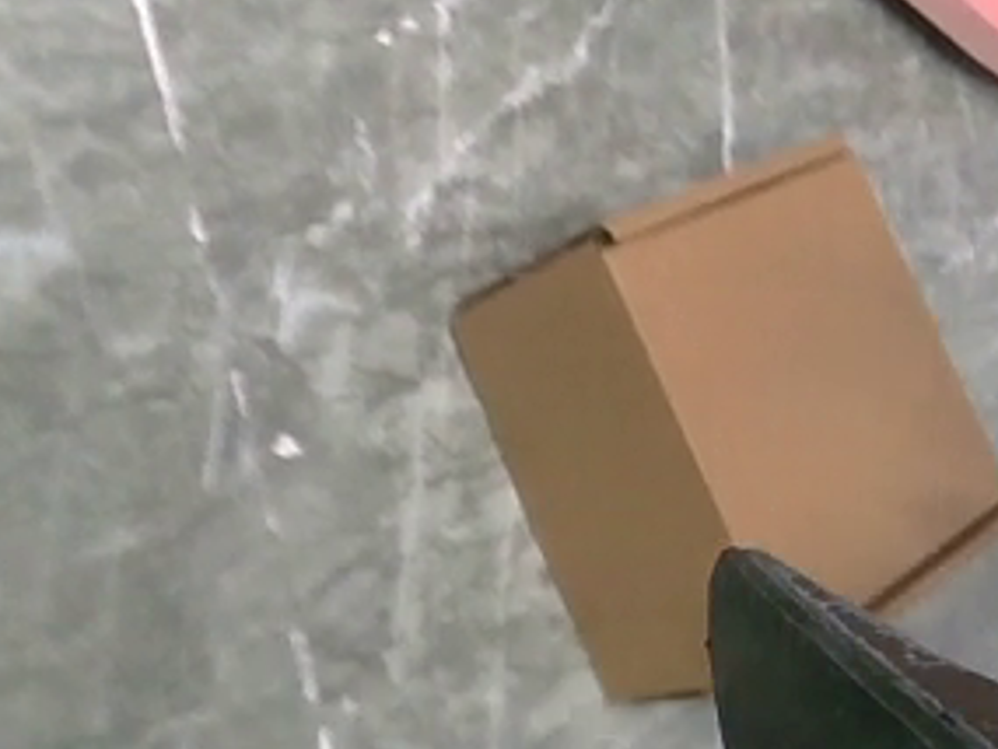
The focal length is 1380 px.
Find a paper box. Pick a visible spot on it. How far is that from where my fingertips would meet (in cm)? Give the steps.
Where the fingertips would meet: at (319, 571), depth ≈ 14.9 cm
Paper box: at (730, 418), depth ≈ 31.4 cm
Forward = object depth − fingertip depth = 31.4 − 14.9 = 16.5 cm
Right of the fingertips ≈ 8.7 cm
Down from the fingertips ≈ -1.5 cm
Total distance = √(forward² + right² + down²) = √(16.5² + 8.7² + (-1.5)²) = 18.7 cm
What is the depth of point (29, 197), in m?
0.306
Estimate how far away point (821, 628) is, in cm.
11.5
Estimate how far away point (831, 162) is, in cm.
35.9
